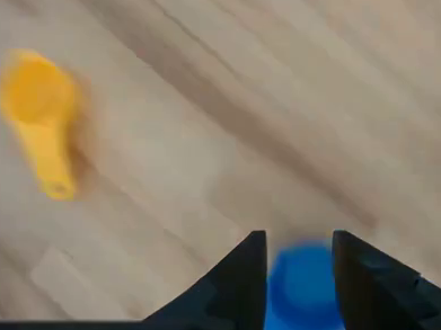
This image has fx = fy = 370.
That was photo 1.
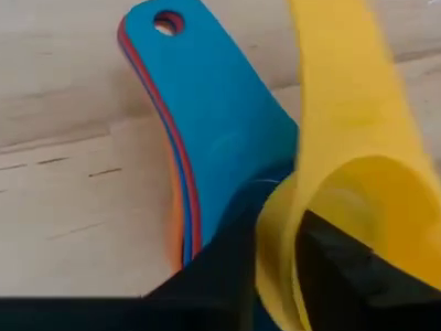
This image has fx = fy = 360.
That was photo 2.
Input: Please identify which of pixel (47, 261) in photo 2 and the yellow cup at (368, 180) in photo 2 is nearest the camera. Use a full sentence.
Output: Weighing pixel (47, 261) in photo 2 against the yellow cup at (368, 180) in photo 2 for camera distance, the nearer is the yellow cup at (368, 180) in photo 2.
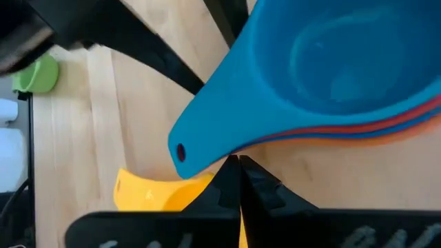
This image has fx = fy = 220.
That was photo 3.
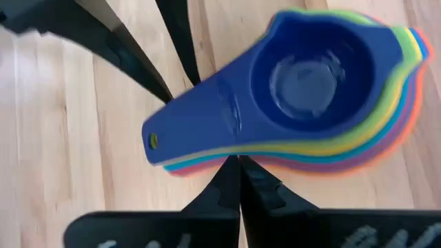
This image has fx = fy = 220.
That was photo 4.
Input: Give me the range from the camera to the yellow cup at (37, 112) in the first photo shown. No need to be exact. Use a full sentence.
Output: In camera coordinates, the yellow cup at (37, 112) in the first photo shown has a depth of 381 millimetres.
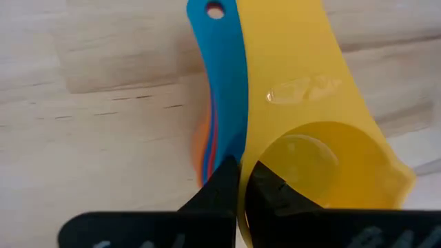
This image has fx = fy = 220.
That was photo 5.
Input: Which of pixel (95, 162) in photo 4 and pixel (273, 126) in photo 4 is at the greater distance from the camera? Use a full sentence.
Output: Looking at pixel (95, 162) in photo 4 and pixel (273, 126) in photo 4, the one further back is pixel (95, 162) in photo 4.
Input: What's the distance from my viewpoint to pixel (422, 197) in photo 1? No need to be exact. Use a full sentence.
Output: Pixel (422, 197) in photo 1 appears at a camera distance of 327 millimetres.
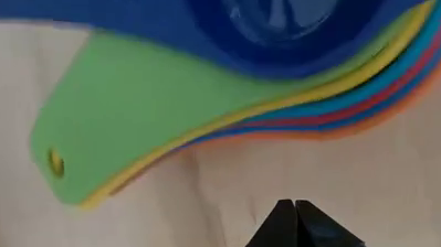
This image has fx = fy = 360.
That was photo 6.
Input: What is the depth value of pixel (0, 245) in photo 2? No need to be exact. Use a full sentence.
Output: Pixel (0, 245) in photo 2 lies at roughly 157 millimetres from the camera.
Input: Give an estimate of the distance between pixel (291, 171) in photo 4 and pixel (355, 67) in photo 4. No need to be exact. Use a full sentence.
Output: Measured in 3D, the distance from pixel (291, 171) in photo 4 to pixel (355, 67) in photo 4 is 88 millimetres.
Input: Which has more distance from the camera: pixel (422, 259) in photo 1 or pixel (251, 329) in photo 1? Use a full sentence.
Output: In terms of distance to the camera, between pixel (251, 329) in photo 1 and pixel (422, 259) in photo 1 the larger belongs to pixel (422, 259) in photo 1.
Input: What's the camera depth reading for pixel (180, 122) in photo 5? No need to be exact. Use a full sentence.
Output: Measured from the camera, pixel (180, 122) in photo 5 is 172 millimetres away.
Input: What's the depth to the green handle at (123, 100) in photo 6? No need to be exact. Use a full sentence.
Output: Measured from the camera, the green handle at (123, 100) in photo 6 is 102 millimetres away.
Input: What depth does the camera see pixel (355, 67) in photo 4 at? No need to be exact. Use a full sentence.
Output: From where the picture was taken, pixel (355, 67) in photo 4 is about 97 millimetres away.
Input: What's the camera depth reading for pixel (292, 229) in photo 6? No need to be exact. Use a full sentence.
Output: Looking through the camera, pixel (292, 229) in photo 6 is about 79 millimetres away.
